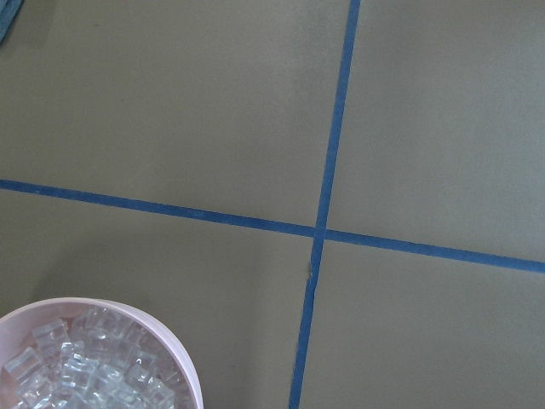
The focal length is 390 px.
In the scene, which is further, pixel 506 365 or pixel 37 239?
pixel 37 239

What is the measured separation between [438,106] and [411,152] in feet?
0.174

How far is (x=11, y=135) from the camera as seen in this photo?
1.342 feet

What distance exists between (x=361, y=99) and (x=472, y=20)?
0.136 metres

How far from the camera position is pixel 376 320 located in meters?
0.376

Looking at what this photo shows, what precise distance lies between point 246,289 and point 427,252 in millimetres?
178

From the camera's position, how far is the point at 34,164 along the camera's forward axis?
405 millimetres

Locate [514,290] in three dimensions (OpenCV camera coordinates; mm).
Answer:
(228, 82, 371)

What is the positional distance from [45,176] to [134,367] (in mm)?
216

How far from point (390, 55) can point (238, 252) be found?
24.8cm

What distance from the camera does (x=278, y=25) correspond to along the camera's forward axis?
0.402 m

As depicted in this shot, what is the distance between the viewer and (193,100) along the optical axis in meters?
0.401

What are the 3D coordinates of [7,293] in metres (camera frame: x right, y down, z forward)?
(-0.269, 0.091, 0.397)

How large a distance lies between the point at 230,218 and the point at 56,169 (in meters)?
0.187

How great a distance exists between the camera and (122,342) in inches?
13.09

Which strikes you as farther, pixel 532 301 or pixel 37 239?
pixel 37 239

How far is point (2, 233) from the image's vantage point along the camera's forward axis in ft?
1.319

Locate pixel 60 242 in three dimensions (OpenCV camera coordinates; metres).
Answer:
(-0.216, 0.040, 0.398)

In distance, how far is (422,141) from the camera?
0.385 metres

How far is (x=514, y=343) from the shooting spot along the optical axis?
1.207 ft
